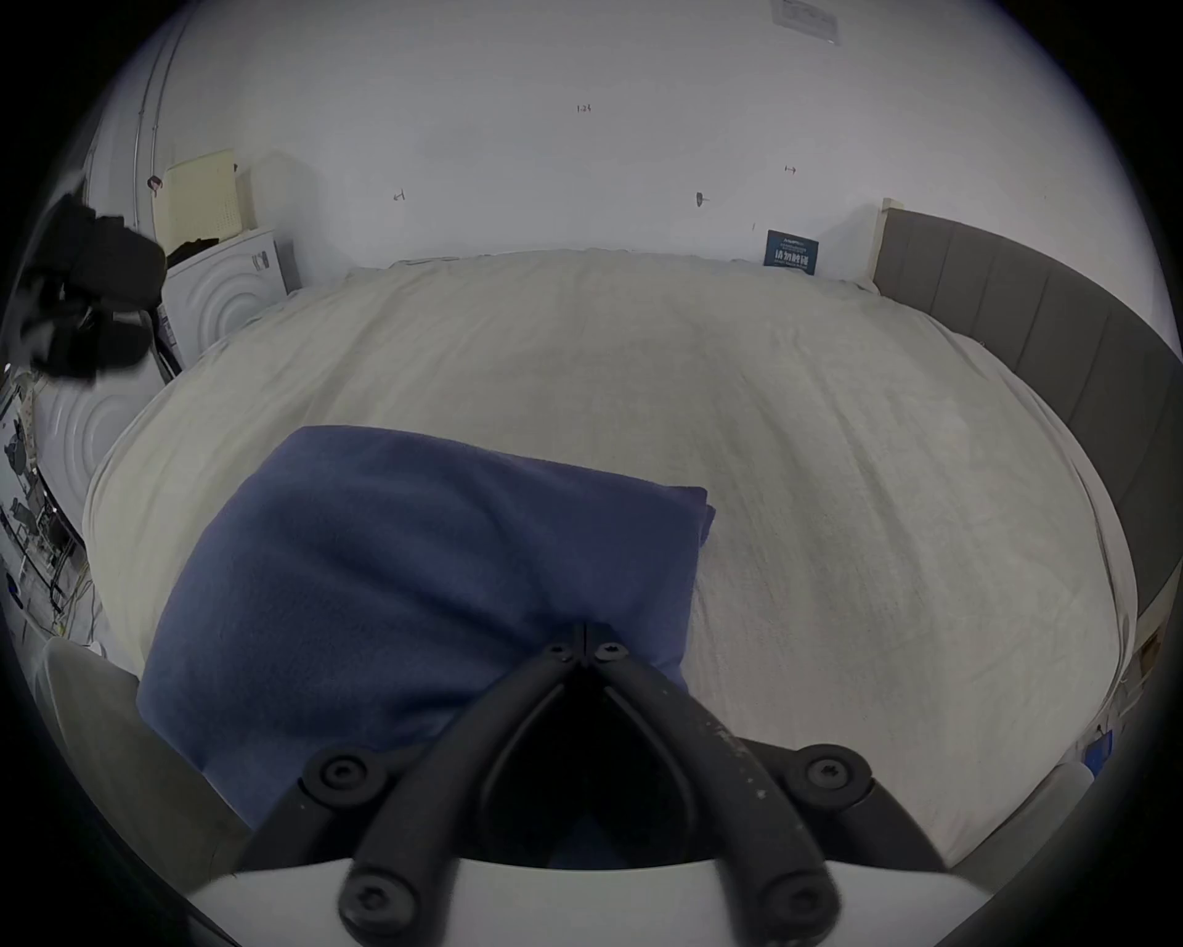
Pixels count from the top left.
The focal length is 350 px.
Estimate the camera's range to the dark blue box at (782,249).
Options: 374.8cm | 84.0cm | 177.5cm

84.0cm

